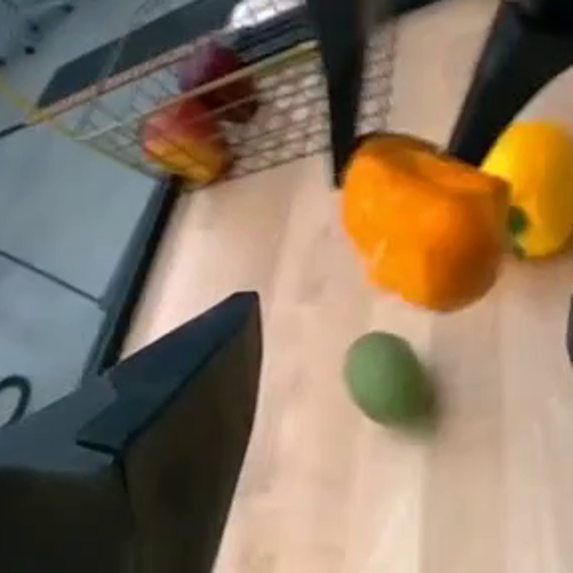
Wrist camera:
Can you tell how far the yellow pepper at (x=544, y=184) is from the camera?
approx. 36.9 centimeters
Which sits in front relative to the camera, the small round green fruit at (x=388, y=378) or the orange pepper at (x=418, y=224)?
the orange pepper
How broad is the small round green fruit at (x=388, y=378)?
approx. 4.4 centimeters
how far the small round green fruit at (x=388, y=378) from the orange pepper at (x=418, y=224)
approx. 24.9 centimeters
